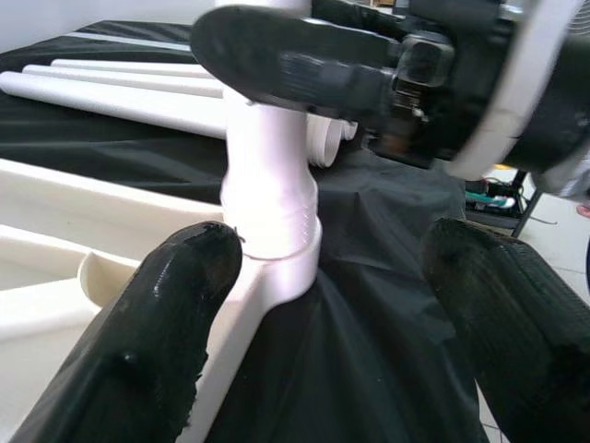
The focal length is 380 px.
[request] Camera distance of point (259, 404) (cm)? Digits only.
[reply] 19.5
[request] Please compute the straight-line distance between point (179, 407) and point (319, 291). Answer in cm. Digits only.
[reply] 19.5
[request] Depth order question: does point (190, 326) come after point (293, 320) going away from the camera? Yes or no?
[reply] no
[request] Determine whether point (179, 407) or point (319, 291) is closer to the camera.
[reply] point (179, 407)
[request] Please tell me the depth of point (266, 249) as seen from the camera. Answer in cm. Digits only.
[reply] 22.7
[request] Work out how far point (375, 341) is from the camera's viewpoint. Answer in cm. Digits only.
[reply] 22.6
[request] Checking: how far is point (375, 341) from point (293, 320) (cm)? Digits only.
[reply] 5.2
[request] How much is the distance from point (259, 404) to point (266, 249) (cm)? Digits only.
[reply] 8.6
